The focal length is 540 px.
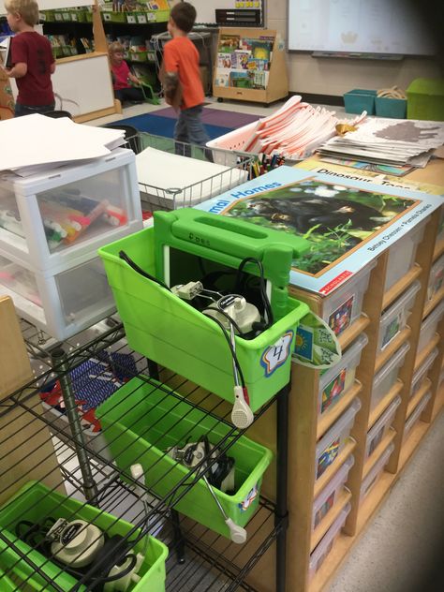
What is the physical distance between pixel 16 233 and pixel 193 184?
441 millimetres

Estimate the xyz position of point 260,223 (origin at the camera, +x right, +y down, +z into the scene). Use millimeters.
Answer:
(79, -148, 1096)

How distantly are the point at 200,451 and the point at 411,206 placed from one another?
2.21ft

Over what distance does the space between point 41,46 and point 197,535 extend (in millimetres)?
3106

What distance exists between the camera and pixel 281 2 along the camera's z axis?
529cm

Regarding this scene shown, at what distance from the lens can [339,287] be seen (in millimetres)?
906

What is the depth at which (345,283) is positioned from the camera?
927mm

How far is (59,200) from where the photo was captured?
0.99 meters

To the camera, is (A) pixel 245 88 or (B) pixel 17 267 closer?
(B) pixel 17 267

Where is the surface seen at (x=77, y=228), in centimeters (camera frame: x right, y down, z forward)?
(-27, -13, 100)

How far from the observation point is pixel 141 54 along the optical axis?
6.33 m

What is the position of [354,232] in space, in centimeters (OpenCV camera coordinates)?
(26, -12, 105)

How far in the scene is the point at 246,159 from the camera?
1466mm

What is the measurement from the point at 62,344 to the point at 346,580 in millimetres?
1011

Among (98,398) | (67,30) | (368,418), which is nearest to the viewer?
(368,418)

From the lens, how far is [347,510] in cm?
145

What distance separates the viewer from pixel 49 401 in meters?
1.53

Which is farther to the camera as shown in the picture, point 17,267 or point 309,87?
point 309,87

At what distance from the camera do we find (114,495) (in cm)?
138

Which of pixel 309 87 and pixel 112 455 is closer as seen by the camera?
pixel 112 455

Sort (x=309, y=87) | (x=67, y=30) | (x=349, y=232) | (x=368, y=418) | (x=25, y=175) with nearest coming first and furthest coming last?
(x=25, y=175), (x=349, y=232), (x=368, y=418), (x=309, y=87), (x=67, y=30)

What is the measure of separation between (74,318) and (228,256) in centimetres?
35

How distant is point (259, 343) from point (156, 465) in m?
0.43
